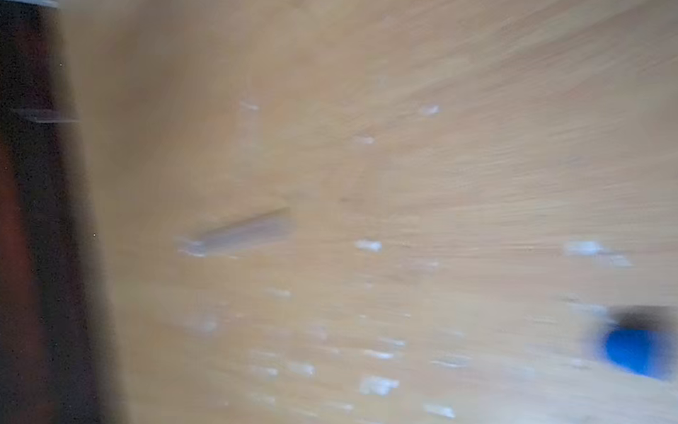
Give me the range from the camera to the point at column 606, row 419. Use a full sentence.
From the look of it, the point at column 606, row 419 is 19.4 cm from the camera.

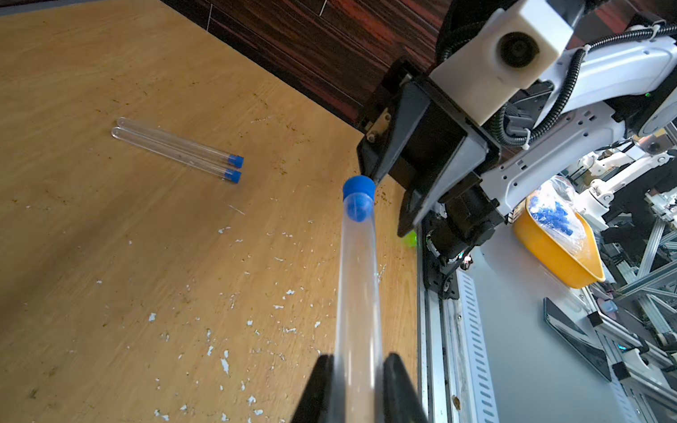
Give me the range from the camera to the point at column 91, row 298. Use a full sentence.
From the look of it, the point at column 91, row 298 is 28.9 cm from the camera.

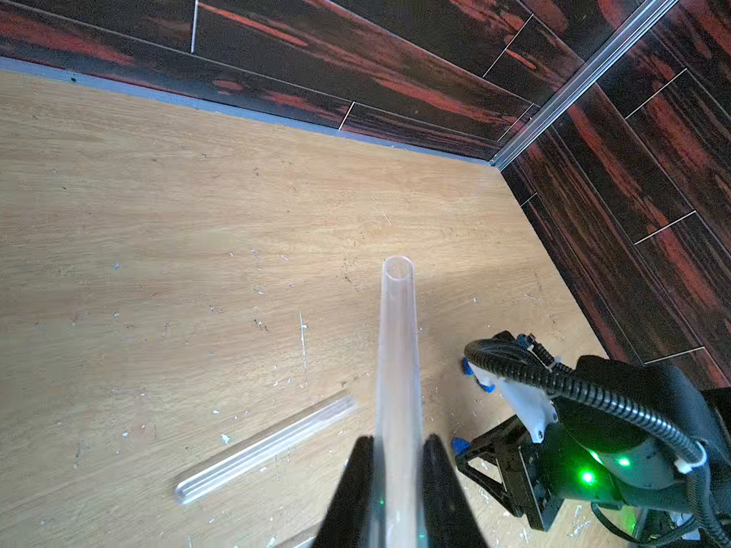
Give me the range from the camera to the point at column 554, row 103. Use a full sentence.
From the look of it, the point at column 554, row 103 is 68.2 cm from the camera.

